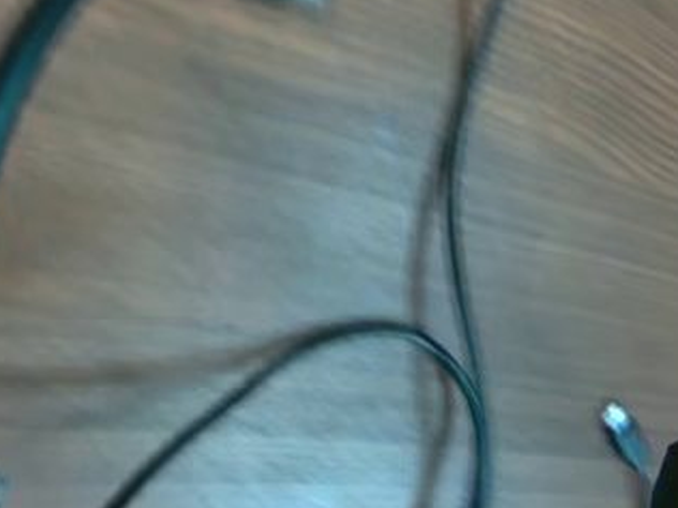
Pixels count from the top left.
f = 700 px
Who is nearer to the camera, the spot at pixel <520, 221> or the spot at pixel <610, 498>? spot at pixel <520, 221>
What is the true 3D distance from the spot at pixel <610, 498> to the spot at pixel <653, 82> (cm)? Number only. 14.7
I'd like the distance from the camera to the spot at pixel <451, 337>. (in cm) Number only. 19.6
Calculate the distance from the spot at pixel <134, 301> to the spot at pixel <520, 221>. (in cm) Number only. 10.9
